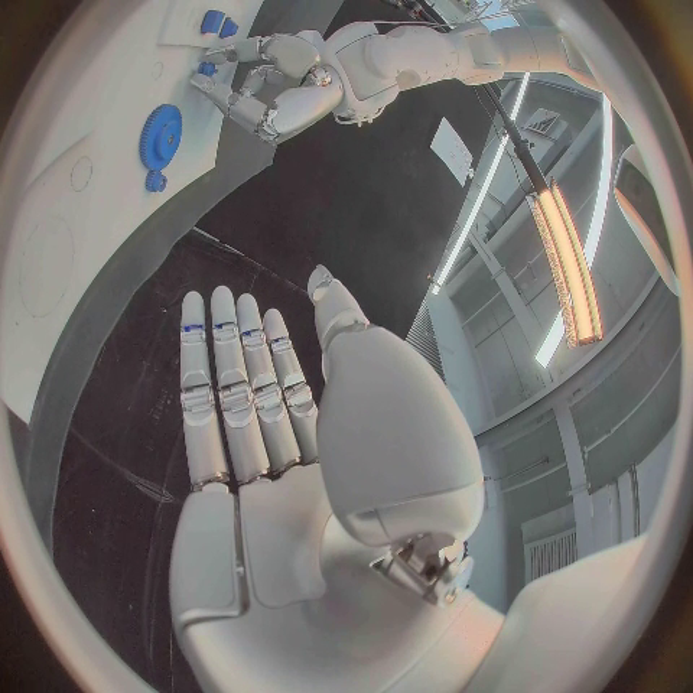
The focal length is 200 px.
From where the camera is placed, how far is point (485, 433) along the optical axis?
5.123 feet

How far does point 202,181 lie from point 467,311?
3327 millimetres

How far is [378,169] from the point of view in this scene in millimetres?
767

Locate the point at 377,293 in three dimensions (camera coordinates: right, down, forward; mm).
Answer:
(209, -229, 1034)

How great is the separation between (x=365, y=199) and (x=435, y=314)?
66.98 inches

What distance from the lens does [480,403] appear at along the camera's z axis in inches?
75.16

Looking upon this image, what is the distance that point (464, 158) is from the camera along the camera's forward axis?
778 millimetres

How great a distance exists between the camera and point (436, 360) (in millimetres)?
1680

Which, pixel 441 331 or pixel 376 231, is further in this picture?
pixel 441 331

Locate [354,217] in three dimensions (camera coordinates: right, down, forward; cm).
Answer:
(7.3, -49.1, 84.9)

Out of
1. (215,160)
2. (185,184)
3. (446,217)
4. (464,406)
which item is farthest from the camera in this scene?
(464,406)

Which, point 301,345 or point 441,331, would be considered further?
point 441,331

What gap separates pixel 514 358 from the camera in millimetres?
1884

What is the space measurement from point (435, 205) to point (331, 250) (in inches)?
24.01

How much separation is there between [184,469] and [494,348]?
10.458 ft

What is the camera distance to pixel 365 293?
1.02 meters

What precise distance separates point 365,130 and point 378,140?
72 millimetres

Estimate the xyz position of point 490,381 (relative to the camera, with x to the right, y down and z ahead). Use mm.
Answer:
(2038, 383, 2155)

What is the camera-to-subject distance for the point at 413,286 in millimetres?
1057

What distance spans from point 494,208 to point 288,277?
3.44 meters

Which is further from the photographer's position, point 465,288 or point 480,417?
point 465,288

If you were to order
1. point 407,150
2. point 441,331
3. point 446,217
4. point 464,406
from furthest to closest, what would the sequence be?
point 441,331
point 464,406
point 446,217
point 407,150

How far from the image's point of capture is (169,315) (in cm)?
56.0
